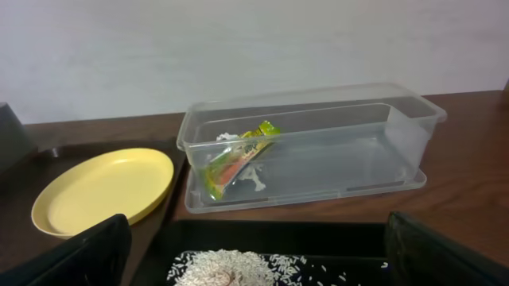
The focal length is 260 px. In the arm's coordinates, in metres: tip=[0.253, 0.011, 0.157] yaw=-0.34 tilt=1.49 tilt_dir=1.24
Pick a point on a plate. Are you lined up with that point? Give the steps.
Plate: pixel (117, 183)
Going straight down, the gripper lands: below the image
Gap right in the image ≈ -0.229 m
Gap up in the image ≈ 0.249 m
Image right, in the arm's axes = (cos(yaw), sin(yaw)) = (cos(-0.34), sin(-0.34)) = (0.943, -0.333)
Image up, in the arm's axes = (-sin(yaw), cos(yaw)) = (0.333, 0.943)
Move = gap right × image right + gap up × image up = -0.229 × (0.943, -0.333) + 0.249 × (0.333, 0.943) = (-0.133, 0.311) m
Target = tip + move = (0.253, 0.011) + (-0.133, 0.311) = (0.120, 0.322) m
Distance to move = √((-0.133)² + 0.311²) = 0.338 m
Lined up (within 0.02 m)? 0.338 ≥ 0.02, so no
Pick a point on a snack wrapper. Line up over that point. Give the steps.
Snack wrapper: pixel (225, 167)
Going straight down, the gripper lands: below the image
Gap right in the image ≈ -0.049 m
Gap up in the image ≈ 0.211 m
Image right, in the arm's axes = (cos(yaw), sin(yaw)) = (cos(-0.34), sin(-0.34)) = (0.943, -0.333)
Image up, in the arm's axes = (-sin(yaw), cos(yaw)) = (0.333, 0.943)
Move = gap right × image right + gap up × image up = -0.049 × (0.943, -0.333) + 0.211 × (0.333, 0.943) = (0.024, 0.215) m
Target = tip + move = (0.253, 0.011) + (0.024, 0.215) = (0.277, 0.226) m
Distance to move = √(0.024² + 0.215²) = 0.216 m
Lined up before moving (within 0.02 m)? 0.216 ≥ 0.02, so no
